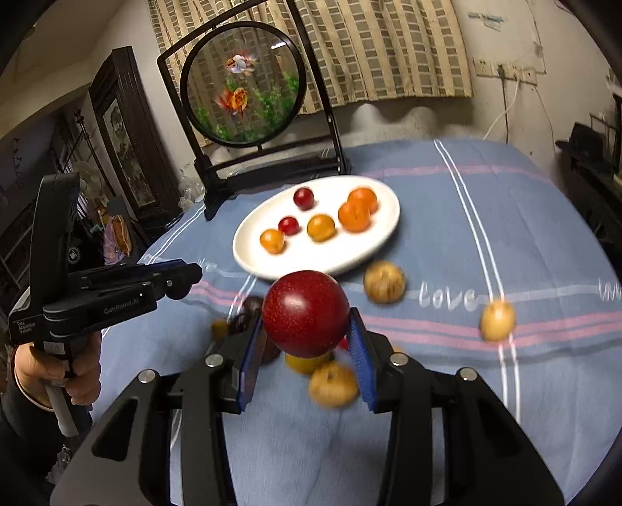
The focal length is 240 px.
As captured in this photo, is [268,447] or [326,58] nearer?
[268,447]

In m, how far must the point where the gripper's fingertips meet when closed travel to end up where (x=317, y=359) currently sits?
0.079

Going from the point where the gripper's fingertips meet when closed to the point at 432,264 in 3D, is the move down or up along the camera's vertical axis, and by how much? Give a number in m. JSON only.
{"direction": "up", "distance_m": 0.025}

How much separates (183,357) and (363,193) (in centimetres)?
33.6

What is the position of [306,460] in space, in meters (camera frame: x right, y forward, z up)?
(-0.001, 0.138, -0.164)

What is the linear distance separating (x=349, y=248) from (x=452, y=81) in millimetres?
859

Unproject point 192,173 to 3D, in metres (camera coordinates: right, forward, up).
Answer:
(-0.796, 1.437, 0.558)

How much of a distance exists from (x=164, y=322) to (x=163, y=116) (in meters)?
1.553

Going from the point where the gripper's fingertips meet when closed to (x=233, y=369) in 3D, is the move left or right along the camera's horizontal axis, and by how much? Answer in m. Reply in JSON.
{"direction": "left", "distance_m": 0.026}

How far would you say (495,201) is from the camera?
0.275 metres

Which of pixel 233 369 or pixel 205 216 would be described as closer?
pixel 233 369

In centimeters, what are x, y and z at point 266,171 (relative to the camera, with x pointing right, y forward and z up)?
(-9.7, 53.1, 19.4)

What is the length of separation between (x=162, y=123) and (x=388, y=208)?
5.419ft

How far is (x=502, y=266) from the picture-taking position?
20.4 centimetres

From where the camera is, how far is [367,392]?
0.216 feet

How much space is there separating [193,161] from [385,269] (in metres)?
1.569

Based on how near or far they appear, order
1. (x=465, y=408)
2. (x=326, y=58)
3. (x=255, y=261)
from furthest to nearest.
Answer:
1. (x=326, y=58)
2. (x=255, y=261)
3. (x=465, y=408)

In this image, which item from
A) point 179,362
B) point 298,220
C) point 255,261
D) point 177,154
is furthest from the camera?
point 177,154

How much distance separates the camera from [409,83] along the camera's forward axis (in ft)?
2.355

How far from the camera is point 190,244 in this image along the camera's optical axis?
0.480 m

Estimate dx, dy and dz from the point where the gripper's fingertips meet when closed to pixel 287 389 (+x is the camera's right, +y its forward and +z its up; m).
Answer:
(-0.020, 0.067, -0.090)

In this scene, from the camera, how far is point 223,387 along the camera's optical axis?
0.063 metres

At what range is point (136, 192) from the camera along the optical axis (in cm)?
146.8

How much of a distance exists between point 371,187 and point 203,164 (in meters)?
0.421

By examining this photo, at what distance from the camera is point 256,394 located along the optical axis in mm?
199

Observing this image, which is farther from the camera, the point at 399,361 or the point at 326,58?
the point at 326,58

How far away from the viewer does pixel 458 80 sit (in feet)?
1.901
